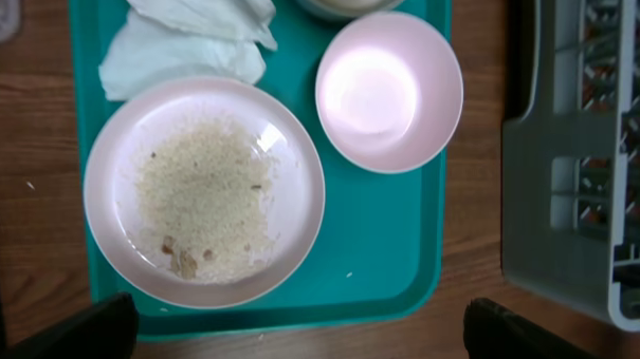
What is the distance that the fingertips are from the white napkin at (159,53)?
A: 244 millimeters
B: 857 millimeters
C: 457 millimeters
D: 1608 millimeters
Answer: A
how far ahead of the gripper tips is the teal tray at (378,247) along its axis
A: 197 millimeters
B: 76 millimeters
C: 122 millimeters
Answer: A
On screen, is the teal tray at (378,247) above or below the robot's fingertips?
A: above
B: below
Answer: A
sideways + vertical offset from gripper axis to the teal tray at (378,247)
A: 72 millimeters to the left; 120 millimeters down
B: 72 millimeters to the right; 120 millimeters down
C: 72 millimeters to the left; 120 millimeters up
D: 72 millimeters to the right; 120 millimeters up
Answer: B
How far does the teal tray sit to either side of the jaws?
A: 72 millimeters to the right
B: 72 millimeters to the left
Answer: A
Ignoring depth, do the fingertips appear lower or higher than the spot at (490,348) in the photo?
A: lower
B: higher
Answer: B
